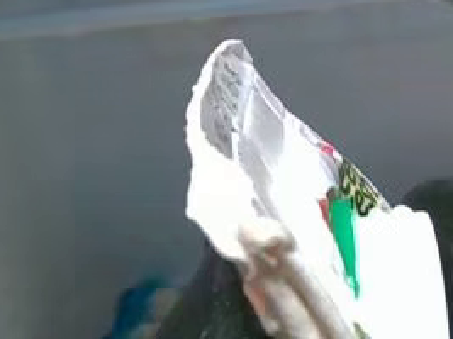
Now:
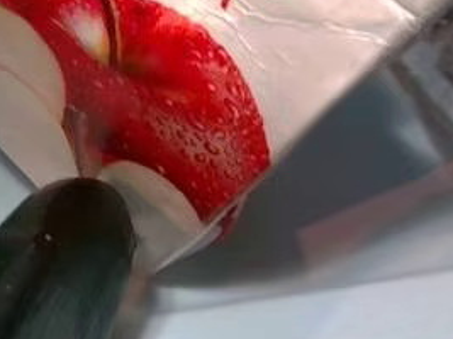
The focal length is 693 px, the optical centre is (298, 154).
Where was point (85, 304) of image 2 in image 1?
out of view
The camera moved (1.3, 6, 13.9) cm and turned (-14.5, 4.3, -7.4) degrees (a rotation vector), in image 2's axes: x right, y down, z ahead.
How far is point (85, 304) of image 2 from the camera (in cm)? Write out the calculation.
In image 1: out of view, so can't triangulate
Estimated depth ≈ 8.3 cm
